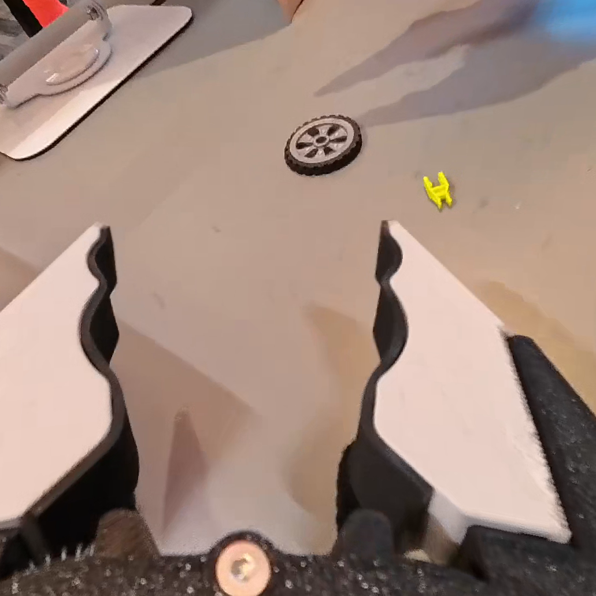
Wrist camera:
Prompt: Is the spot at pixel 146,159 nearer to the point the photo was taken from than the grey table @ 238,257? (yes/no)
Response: no

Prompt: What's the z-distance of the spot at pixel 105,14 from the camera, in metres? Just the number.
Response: 0.450

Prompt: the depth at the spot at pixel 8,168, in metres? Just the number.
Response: 0.369

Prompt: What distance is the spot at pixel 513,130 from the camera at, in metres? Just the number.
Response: 0.246

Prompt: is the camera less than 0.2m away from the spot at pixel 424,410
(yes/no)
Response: yes

